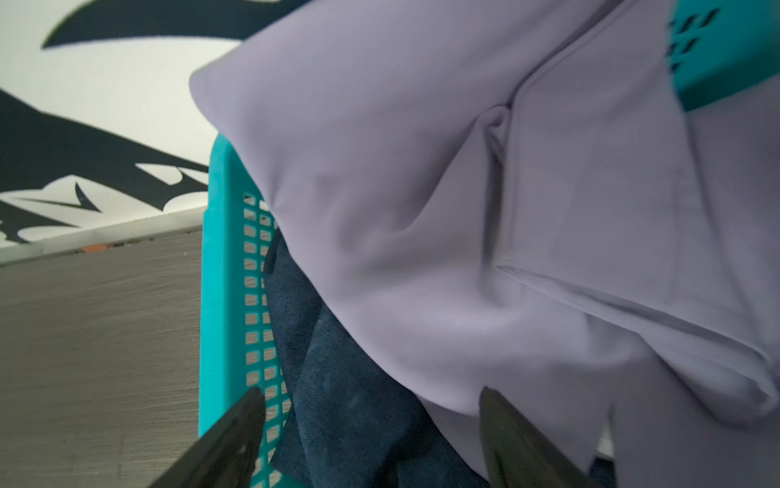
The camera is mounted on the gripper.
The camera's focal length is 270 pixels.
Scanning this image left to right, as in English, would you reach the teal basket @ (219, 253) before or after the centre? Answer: before
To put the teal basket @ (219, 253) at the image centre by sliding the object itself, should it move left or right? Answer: right
